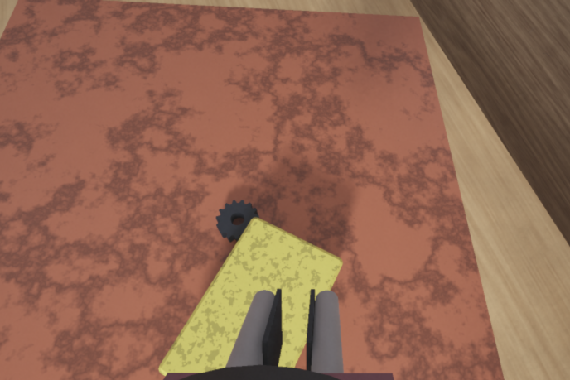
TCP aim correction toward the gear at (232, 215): Left by 0.055 m; up by 0.005 m
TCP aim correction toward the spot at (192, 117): Left by 0.098 m; up by 0.073 m
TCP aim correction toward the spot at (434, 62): Right by 0.118 m; up by 0.127 m
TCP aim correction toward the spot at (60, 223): Left by 0.172 m; up by 0.001 m
